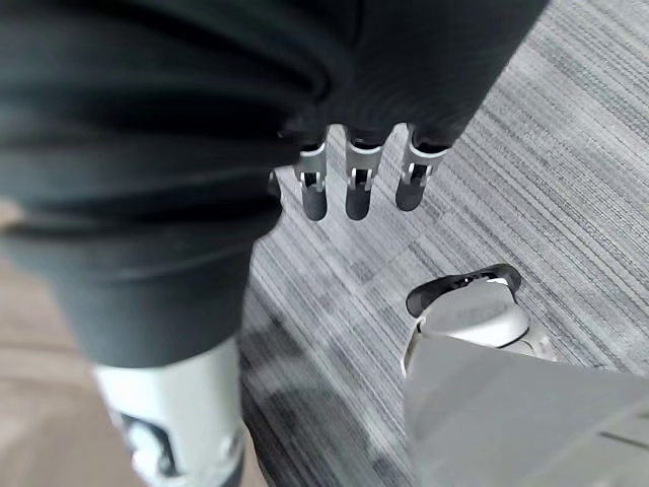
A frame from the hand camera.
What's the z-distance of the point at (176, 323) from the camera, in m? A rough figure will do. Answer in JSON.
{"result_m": 0.07}
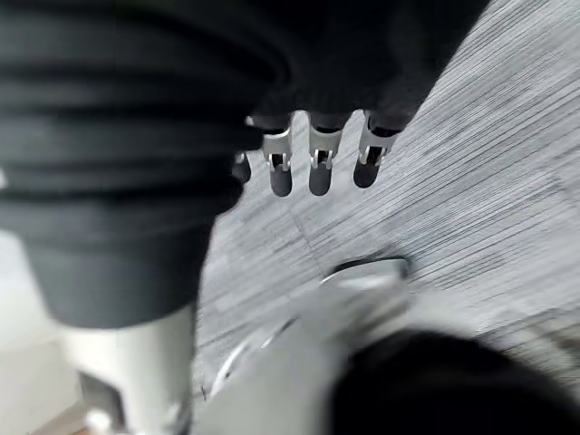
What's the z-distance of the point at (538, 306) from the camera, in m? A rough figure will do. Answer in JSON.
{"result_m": 0.47}
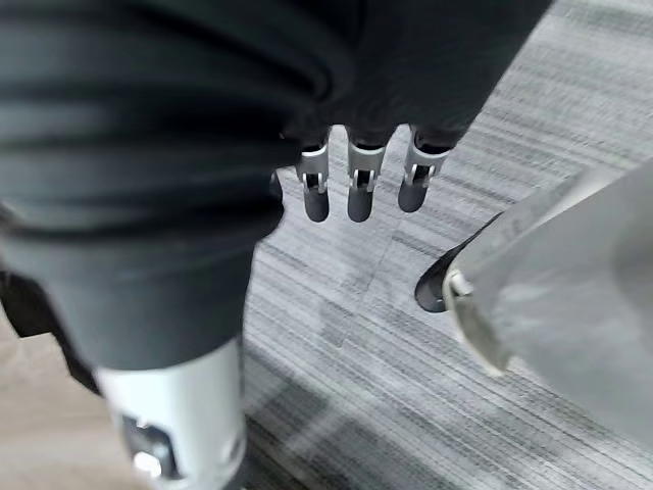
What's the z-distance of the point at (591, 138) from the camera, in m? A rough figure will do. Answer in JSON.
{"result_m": 0.43}
